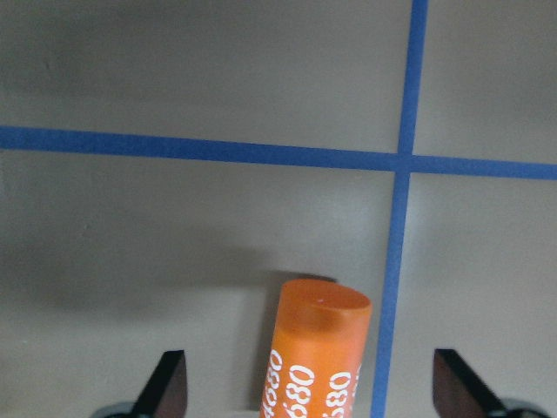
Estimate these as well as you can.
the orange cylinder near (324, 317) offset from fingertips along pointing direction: 1.1 inches.
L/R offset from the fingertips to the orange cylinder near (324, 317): Right: 0.3 inches.
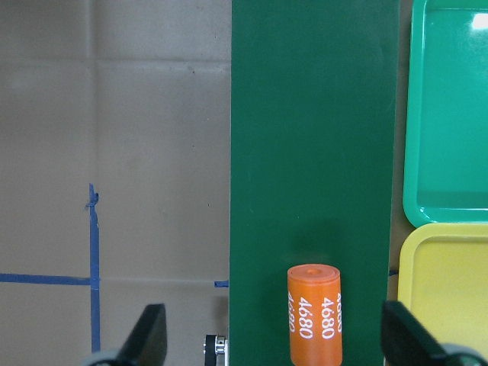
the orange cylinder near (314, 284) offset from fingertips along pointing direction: 4.8 inches.
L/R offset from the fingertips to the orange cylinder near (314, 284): Right: 1.7 inches.
